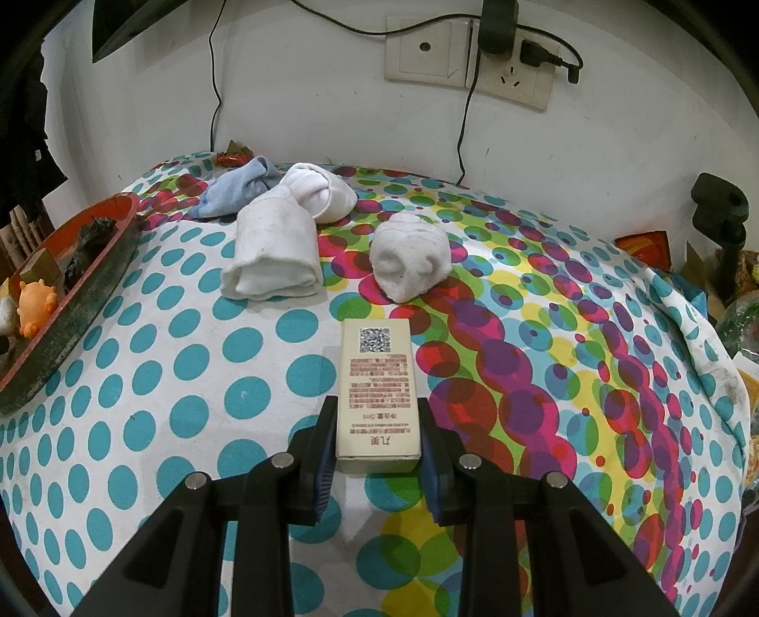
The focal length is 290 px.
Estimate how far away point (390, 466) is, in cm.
9.6
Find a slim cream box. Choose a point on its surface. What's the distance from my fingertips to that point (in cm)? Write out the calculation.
Where the fingertips would meet: pixel (376, 407), depth ≈ 12.9 cm
Slim cream box: pixel (378, 394), depth ≈ 10.4 cm
Ahead = object depth - fingertip depth = 10.4 - 12.9 = -2.5 cm
Right of the fingertips ≈ 0.1 cm
Down from the fingertips ≈ -1.2 cm
Total distance = √(ahead² + right² + down²) = √((-2.5)² + 0.1² + (-1.2)²) = 2.8 cm
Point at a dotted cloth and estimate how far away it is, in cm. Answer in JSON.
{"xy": [190, 361], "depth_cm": 14.2}
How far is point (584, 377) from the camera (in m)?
0.140
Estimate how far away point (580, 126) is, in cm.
18.4
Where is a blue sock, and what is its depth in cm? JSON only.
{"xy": [237, 190], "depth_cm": 21.6}
